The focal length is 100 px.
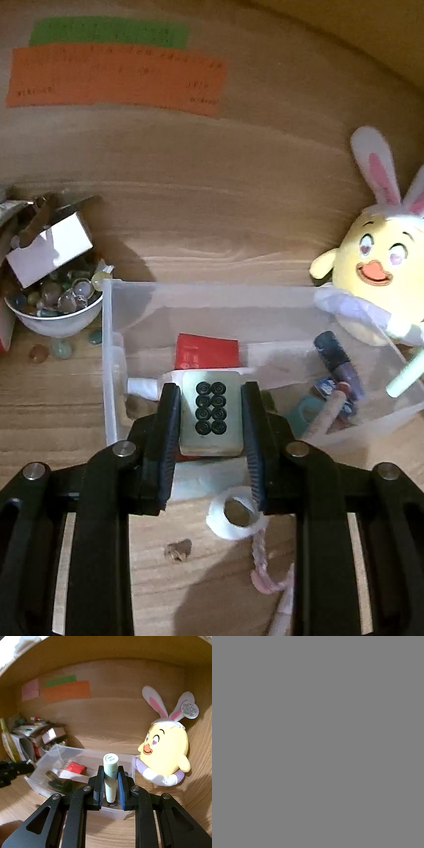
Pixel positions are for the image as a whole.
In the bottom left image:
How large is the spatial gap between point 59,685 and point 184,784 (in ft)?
1.758

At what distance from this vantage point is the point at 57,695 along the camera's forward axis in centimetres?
32.7

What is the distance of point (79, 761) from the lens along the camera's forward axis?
1.056 ft

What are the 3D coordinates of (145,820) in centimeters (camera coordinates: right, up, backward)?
(2.2, -4.5, -4.1)

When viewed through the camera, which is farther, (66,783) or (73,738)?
(73,738)

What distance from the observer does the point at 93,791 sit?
7.4cm

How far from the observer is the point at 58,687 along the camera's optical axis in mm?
310

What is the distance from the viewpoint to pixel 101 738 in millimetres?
385

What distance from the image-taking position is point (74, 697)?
32.3 centimetres

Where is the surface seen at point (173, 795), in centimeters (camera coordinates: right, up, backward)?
(19.3, -15.3, -21.2)

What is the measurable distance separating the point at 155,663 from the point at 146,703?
0.464 ft

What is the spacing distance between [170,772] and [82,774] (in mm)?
237

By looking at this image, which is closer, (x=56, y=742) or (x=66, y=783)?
(x=66, y=783)

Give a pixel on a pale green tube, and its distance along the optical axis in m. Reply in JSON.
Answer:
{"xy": [110, 774], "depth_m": 0.106}

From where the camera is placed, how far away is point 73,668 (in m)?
0.268

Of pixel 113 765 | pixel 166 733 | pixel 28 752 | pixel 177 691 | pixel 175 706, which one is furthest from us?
pixel 28 752

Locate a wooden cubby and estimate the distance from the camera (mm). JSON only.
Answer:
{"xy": [114, 727], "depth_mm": 352}

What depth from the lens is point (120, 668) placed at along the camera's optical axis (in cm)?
25.0

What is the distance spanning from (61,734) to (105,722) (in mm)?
177
